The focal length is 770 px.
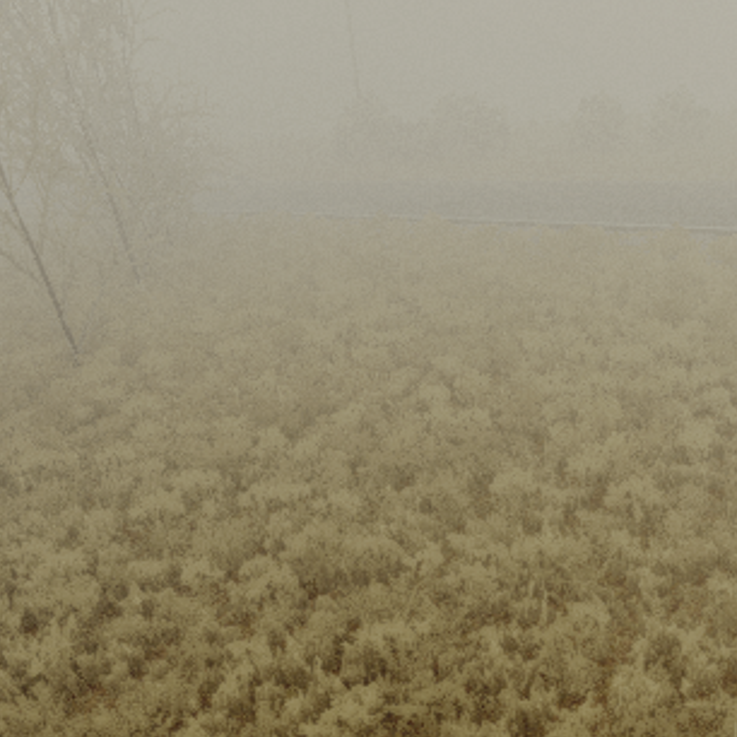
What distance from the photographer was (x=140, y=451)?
11.7m

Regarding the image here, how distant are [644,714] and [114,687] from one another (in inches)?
187

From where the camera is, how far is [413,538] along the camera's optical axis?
828cm

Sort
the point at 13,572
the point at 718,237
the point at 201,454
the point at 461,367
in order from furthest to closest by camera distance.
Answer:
the point at 718,237
the point at 461,367
the point at 201,454
the point at 13,572

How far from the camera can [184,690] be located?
6.67 m

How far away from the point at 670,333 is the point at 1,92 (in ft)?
40.9

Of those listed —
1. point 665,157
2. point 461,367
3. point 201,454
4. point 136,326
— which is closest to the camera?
point 201,454

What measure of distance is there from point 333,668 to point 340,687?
712mm

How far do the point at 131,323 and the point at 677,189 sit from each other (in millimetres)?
17635

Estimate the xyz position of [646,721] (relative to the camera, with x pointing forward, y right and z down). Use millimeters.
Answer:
(4928, 1933, 2458)

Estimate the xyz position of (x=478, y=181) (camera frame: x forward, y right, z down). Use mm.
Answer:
(33407, 4825, -7835)

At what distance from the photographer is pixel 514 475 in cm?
942

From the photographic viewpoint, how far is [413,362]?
44.0 feet

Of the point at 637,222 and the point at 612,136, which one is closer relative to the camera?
the point at 637,222

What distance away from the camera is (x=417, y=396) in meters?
11.8

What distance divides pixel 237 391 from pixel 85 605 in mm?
5884

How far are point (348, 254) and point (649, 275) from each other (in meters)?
8.75

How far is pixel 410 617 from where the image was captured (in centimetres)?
712

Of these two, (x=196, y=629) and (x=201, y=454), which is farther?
(x=201, y=454)

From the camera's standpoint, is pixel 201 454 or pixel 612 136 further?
pixel 612 136

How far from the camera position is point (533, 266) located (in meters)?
17.8
